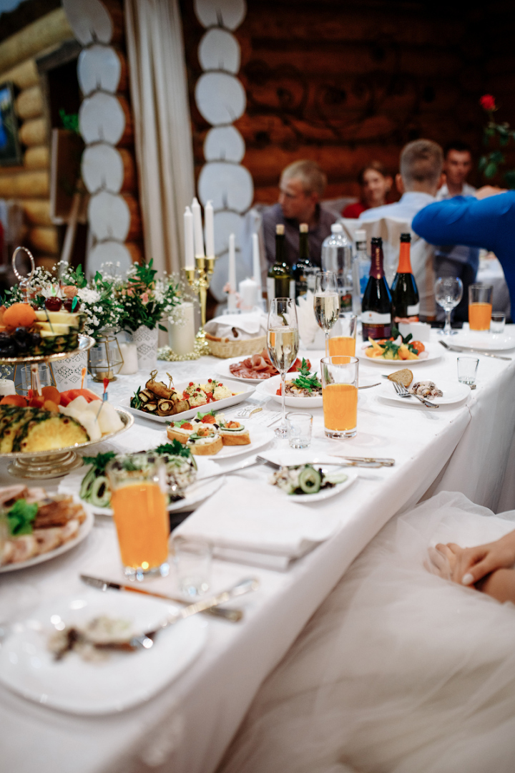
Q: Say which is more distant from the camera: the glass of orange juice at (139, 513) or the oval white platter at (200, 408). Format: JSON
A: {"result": "oval white platter"}
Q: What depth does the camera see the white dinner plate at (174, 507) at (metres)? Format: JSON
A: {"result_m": 1.093}
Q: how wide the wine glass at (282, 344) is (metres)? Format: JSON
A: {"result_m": 0.051}
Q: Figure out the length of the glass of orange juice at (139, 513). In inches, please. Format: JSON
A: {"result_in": 5.6}
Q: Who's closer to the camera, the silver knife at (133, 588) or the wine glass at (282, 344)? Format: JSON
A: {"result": "silver knife"}
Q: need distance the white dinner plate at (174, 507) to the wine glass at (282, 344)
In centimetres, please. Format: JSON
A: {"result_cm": 37.8}
